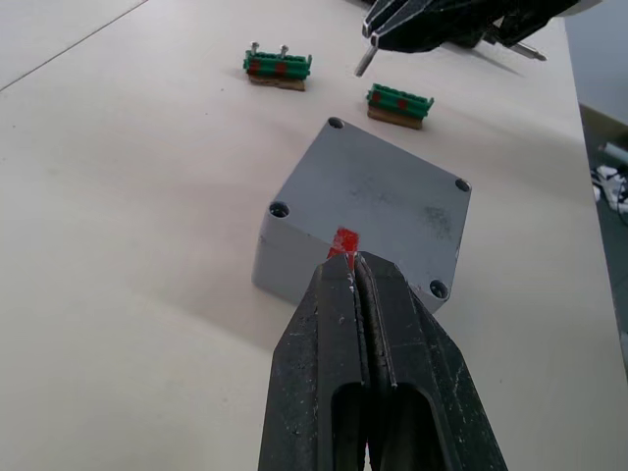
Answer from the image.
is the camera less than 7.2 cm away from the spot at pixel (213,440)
No

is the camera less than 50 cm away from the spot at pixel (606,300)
Yes

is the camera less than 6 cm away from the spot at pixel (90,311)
No

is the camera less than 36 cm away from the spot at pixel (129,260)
Yes

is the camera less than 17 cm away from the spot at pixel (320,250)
Yes

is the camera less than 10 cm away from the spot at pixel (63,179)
No

